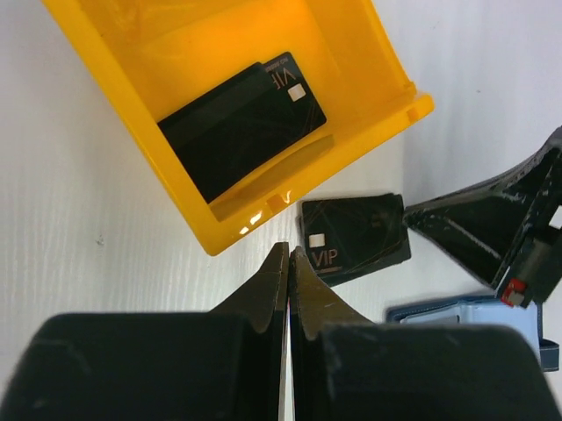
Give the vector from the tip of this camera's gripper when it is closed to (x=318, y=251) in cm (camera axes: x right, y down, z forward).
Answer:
(2.2, 0.9, 9.0)

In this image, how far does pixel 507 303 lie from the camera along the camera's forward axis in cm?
20.0

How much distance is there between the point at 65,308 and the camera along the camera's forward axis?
18.1 cm

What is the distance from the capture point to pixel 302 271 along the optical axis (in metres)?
0.11

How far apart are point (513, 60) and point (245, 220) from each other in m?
0.33

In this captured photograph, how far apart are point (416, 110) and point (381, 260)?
0.12m

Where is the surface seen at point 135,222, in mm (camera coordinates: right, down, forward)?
(-85, 6, 194)

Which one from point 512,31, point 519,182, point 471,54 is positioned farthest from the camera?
point 512,31

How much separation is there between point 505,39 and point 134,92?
1.136 feet

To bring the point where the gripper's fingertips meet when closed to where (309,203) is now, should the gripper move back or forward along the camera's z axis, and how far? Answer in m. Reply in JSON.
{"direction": "forward", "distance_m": 0.088}

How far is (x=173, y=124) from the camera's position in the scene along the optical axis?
19.7 centimetres

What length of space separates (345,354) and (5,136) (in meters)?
0.21

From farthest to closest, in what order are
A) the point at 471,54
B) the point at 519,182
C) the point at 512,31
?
the point at 512,31
the point at 471,54
the point at 519,182

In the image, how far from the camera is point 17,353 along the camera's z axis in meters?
0.17

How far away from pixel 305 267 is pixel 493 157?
281 mm

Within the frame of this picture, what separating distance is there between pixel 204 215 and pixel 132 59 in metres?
0.12

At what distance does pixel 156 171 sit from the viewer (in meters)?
0.13

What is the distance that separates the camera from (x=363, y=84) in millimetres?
234

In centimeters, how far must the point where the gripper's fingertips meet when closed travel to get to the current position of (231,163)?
8.6

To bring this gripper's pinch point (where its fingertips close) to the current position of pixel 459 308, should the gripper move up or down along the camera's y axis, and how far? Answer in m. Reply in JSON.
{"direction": "down", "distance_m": 0.063}

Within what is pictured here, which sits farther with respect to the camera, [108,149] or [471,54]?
[471,54]

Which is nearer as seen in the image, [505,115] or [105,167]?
[105,167]

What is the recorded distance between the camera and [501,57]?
0.32 meters

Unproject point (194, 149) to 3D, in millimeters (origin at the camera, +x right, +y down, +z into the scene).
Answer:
(-54, -36, 202)

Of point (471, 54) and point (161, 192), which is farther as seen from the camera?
point (471, 54)

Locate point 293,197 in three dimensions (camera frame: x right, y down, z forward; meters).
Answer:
(0.004, -0.006, 0.149)

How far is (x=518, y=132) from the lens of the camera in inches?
12.88
